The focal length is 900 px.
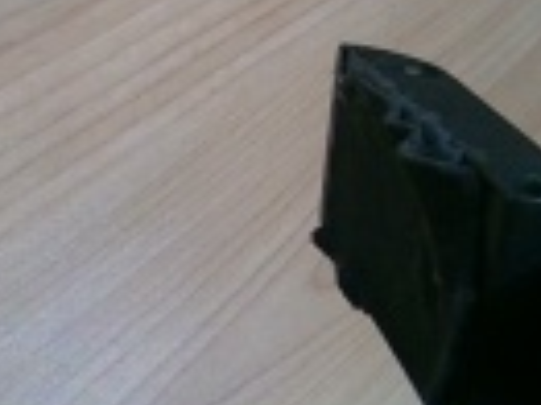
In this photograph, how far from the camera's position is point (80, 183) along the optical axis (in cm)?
16.6

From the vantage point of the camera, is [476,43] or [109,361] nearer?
[109,361]

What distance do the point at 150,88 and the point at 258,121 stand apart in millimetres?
30

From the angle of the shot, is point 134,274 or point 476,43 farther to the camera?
point 476,43

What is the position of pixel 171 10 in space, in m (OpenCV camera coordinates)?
(-0.020, -0.039, 0.181)

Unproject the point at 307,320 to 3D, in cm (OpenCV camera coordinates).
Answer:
(0.7, 2.6, 21.1)

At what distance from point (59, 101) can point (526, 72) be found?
0.156 metres

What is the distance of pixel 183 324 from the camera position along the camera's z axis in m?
0.185

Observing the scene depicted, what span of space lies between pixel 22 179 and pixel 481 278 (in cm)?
9.7

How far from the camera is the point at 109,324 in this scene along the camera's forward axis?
0.565 ft

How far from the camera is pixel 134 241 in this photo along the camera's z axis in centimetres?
17.6

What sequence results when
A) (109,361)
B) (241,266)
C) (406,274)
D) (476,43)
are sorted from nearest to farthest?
(406,274) < (109,361) < (241,266) < (476,43)

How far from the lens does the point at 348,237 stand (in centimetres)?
10.4

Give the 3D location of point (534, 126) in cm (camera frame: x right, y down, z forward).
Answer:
(7.2, -2.3, 27.6)

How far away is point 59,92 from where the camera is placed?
0.163 metres

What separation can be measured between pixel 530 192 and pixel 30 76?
0.335 ft

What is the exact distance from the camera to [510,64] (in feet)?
0.878

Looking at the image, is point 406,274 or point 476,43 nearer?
point 406,274

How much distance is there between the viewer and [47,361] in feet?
0.533

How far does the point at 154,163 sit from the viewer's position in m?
0.179

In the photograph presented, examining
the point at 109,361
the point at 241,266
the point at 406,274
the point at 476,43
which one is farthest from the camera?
the point at 476,43
